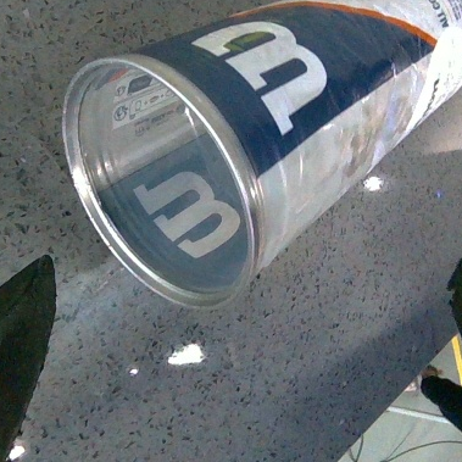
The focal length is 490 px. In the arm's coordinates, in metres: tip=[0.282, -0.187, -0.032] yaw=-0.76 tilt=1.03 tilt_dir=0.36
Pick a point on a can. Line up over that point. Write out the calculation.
Can: at (194, 199)
Spot straight below the gripper: (87, 304)
Offset right in the picture ≈ 0.036 m
Offset up in the picture ≈ 0.042 m
Picture right, in the arm's axes = (cos(yaw), sin(yaw)) = (cos(-0.76), sin(-0.76)) = (0.725, -0.689)
Picture up, in the arm's axes = (-sin(yaw), cos(yaw)) = (0.689, 0.725)
Move = offset right · picture right + offset up · picture up = 0.036 · (0.725, -0.689) + 0.042 · (0.689, 0.725) = (0.055, 0.006) m
Target = tip + move = (0.282, -0.187) + (0.055, 0.006) = (0.337, -0.181) m
Length of the move = √(0.055² + 0.006²) = 0.055 m
Lined up before moving (within 0.02 m)? 0.055 ≥ 0.02, so no
